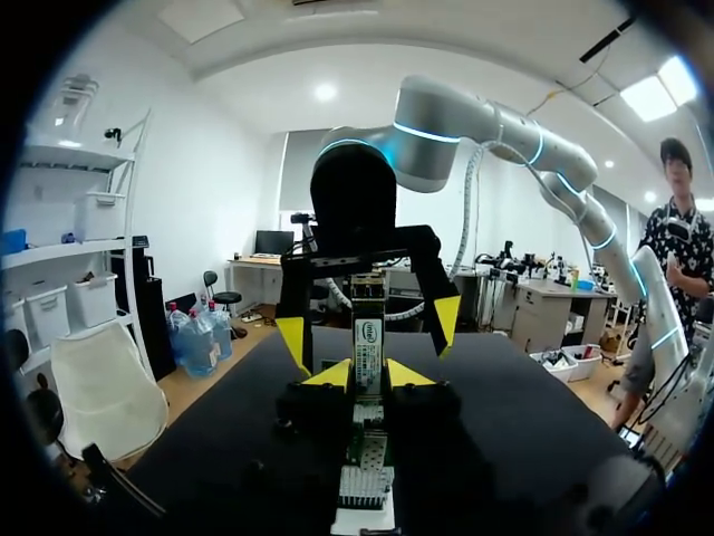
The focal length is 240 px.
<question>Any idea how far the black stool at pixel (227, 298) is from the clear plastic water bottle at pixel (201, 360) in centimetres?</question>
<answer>77.9 cm</answer>
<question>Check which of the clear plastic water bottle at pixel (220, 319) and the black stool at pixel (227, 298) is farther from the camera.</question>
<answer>the black stool</answer>
